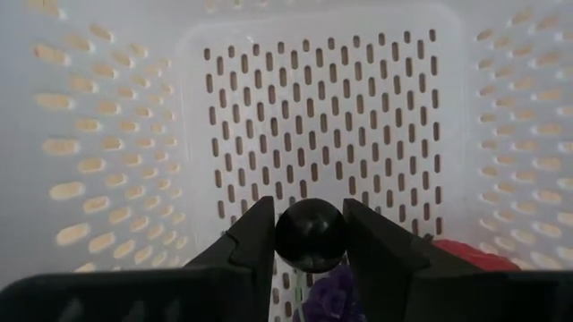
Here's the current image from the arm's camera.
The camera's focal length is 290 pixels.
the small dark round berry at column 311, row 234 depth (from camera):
0.091m
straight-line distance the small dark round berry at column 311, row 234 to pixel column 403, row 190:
0.061m
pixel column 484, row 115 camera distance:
0.118m
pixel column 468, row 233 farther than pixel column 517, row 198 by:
0.024m
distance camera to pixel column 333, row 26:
0.125m
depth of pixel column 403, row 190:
0.131m
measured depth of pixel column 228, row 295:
0.040m
